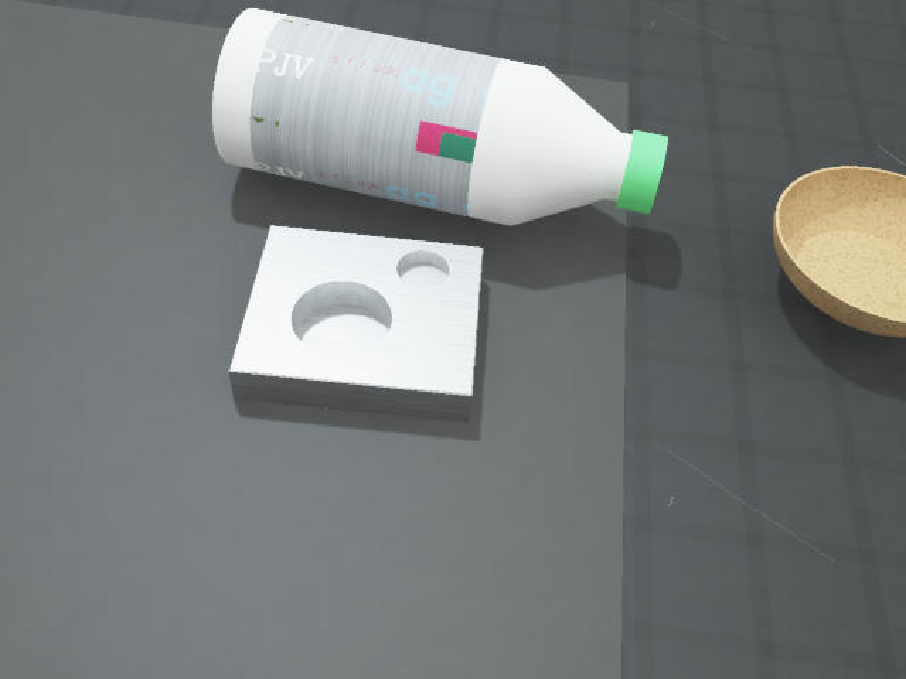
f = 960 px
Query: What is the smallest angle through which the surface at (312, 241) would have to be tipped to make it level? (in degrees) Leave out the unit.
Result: 0
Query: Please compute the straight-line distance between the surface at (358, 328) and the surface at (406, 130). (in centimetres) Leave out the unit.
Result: 7
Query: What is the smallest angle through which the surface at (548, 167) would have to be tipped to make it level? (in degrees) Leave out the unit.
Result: 67
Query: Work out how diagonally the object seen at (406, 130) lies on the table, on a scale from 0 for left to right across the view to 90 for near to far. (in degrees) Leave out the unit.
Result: 14
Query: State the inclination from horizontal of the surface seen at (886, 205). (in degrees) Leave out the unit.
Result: 53
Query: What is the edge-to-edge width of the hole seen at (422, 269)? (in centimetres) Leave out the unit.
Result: 2
